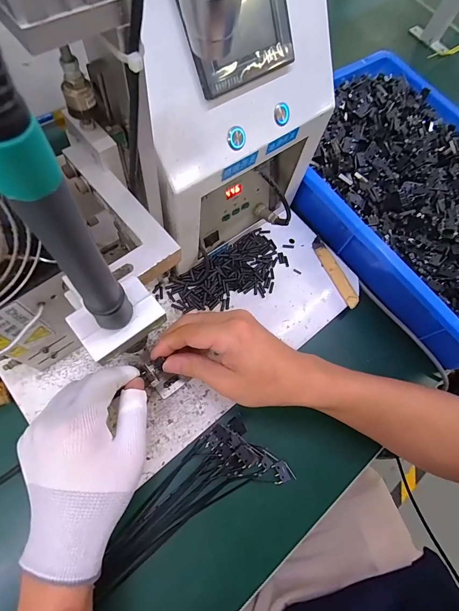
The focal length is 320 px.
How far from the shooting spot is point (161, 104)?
21.4 cm

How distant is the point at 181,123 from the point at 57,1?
11.3 centimetres

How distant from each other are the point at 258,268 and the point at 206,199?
109 millimetres

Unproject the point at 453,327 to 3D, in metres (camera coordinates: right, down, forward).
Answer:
(0.236, 0.023, 0.335)

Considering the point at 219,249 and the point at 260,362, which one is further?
the point at 219,249

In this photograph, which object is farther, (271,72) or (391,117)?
(391,117)

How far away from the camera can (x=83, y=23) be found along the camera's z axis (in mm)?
132

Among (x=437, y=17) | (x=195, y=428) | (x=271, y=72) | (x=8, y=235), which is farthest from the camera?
(x=437, y=17)

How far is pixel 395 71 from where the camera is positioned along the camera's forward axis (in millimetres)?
499

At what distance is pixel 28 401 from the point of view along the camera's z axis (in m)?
0.32

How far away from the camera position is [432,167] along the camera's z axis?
42.7cm

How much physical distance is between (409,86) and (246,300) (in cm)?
42.3

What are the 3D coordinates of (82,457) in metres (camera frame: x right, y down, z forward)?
(-0.104, 0.107, 0.225)

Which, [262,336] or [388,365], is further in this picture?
[388,365]

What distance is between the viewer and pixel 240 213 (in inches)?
15.20

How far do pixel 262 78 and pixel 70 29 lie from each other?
6.47 inches

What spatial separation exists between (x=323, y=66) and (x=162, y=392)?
1.125 feet

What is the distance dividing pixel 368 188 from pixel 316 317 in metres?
0.18

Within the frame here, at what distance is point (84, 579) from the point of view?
216 mm

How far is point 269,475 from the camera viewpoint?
32.6 centimetres

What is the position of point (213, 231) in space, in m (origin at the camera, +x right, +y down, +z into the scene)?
(-0.019, -0.087, 0.374)

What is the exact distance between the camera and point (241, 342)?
0.26m

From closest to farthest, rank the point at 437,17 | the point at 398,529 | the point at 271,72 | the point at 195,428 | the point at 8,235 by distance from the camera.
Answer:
1. the point at 8,235
2. the point at 271,72
3. the point at 195,428
4. the point at 398,529
5. the point at 437,17
